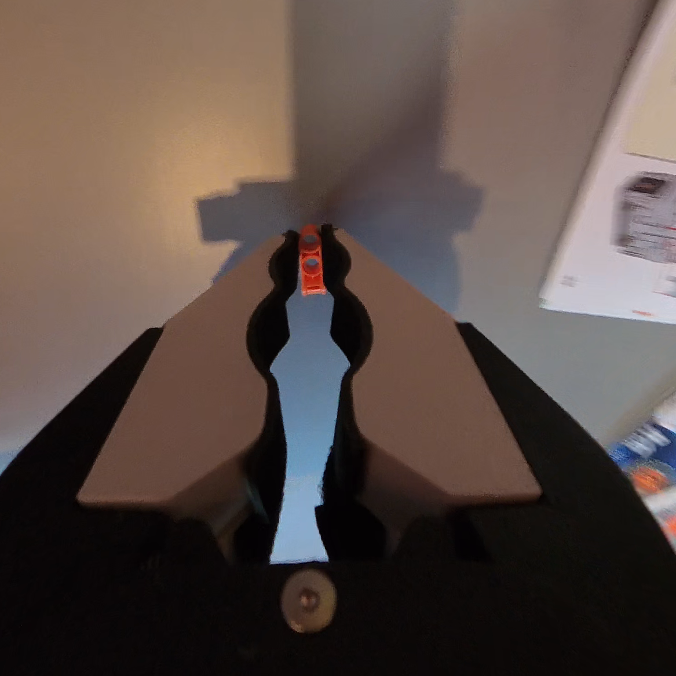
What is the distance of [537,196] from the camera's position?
0.162 metres

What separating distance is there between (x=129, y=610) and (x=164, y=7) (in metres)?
0.143

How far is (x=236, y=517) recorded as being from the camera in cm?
7.6

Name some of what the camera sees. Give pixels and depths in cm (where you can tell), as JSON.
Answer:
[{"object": "beige tabletop", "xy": [97, 21], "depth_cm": 11.9}, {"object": "small orange holed plastic beam", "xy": [310, 260]}]

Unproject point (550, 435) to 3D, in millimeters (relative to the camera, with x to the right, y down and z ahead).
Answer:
(33, 14, 77)

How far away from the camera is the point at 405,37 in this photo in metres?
0.131

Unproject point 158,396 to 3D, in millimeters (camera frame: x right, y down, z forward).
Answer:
(-31, 9, 80)

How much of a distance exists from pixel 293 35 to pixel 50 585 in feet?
0.457

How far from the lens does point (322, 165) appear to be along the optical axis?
0.147 metres

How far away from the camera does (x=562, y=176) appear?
0.522 feet

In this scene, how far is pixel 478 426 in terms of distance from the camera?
7.8 centimetres

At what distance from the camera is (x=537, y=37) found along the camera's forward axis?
13.5 centimetres

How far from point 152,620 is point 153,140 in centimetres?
13.1

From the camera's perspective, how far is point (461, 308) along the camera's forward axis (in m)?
0.181
